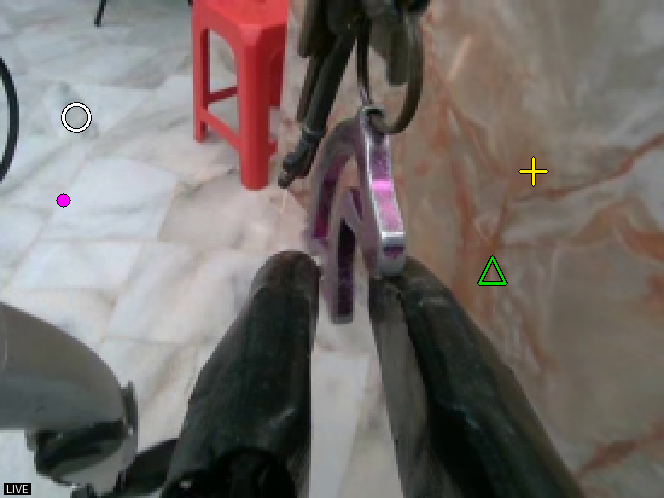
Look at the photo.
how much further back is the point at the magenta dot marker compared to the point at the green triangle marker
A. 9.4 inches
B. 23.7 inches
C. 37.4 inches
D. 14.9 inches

B.

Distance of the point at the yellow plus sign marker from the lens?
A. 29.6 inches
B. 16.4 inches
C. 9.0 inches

B.

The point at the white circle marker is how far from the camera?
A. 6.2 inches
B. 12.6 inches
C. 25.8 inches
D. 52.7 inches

D.

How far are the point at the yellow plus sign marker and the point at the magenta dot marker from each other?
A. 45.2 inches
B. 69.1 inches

A.

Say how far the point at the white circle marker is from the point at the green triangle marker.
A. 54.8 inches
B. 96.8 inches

A.

